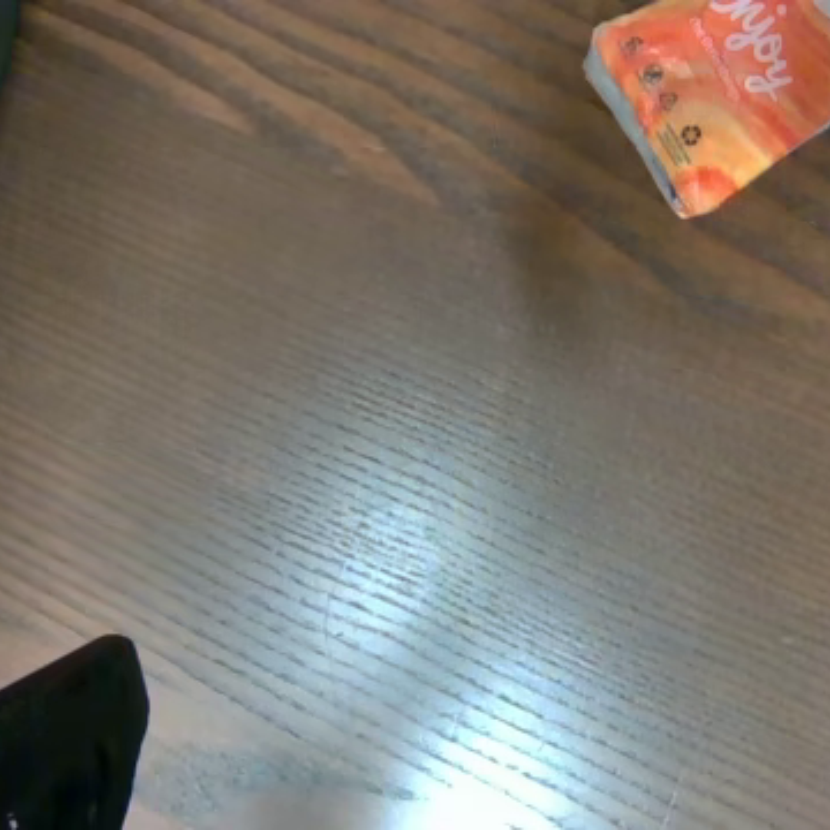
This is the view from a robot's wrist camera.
Q1. lateral delta fingertips to the orange Kleenex tissue pack
In cm, please. Format: JSON Positive means right.
A1. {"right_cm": 5.5}

Q2. What's the vertical misalignment between the gripper heading and the orange Kleenex tissue pack, seen in the wrist cam in cm? Format: JSON Count down as positive.
A2. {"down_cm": -6.6}

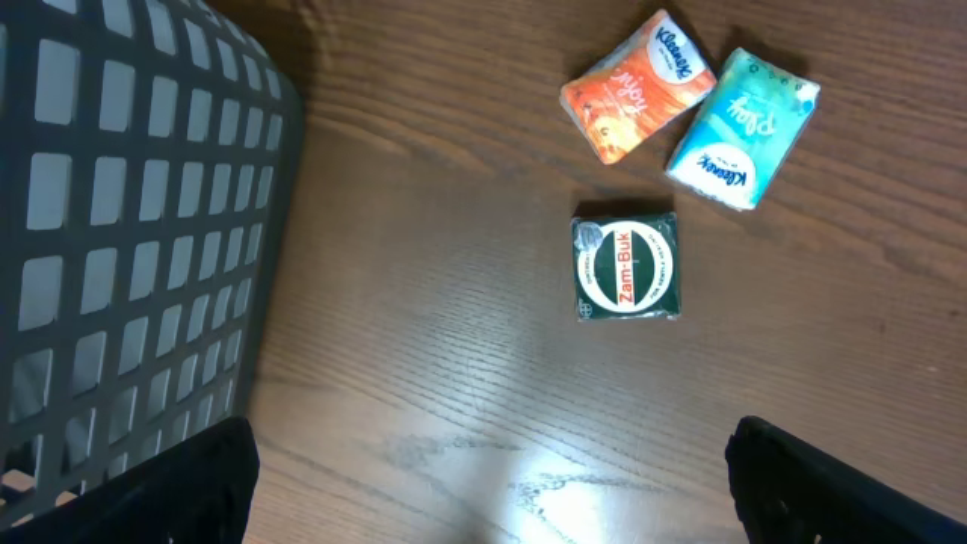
Q3. lateral delta fingertips to the orange Kleenex tissue pack
In cm, please. Format: JSON Positive means right.
A3. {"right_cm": 9.2}

Q4. What's the vertical misalignment between the gripper heading and the orange Kleenex tissue pack, seen in the wrist cam in cm? Format: JSON Positive means down.
A4. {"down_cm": -5.0}

